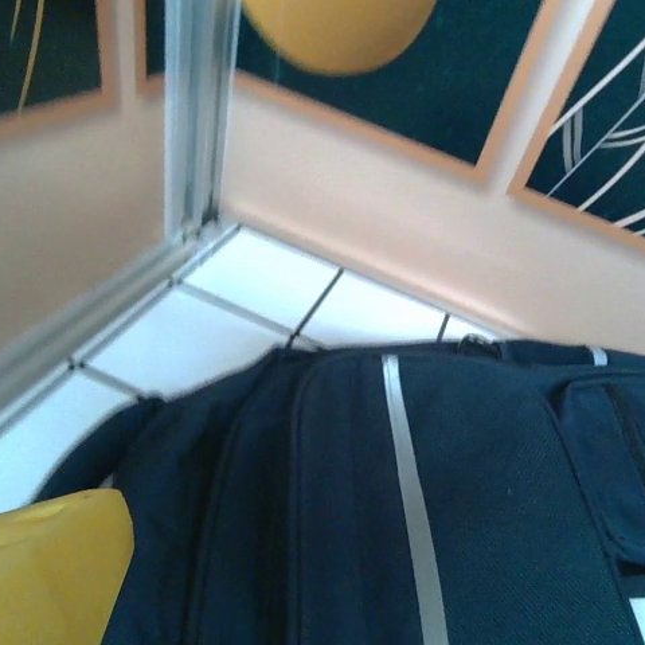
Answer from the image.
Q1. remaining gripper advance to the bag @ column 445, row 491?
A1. 11.9 cm

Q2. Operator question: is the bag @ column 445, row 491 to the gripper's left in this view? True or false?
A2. false

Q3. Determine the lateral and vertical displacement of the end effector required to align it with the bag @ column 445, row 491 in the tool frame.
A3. 2.6 cm to the right, then 10.7 cm down

